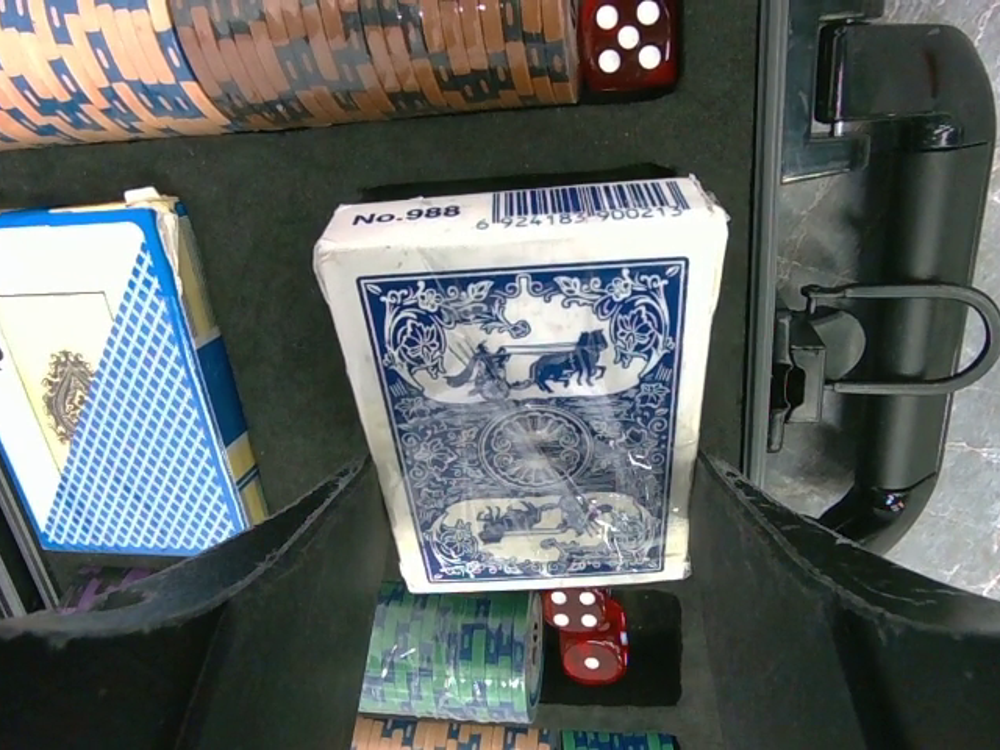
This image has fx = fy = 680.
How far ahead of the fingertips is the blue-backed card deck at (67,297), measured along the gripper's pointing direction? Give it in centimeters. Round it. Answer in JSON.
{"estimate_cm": 3}
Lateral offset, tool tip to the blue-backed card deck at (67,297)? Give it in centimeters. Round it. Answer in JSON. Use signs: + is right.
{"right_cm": -11}
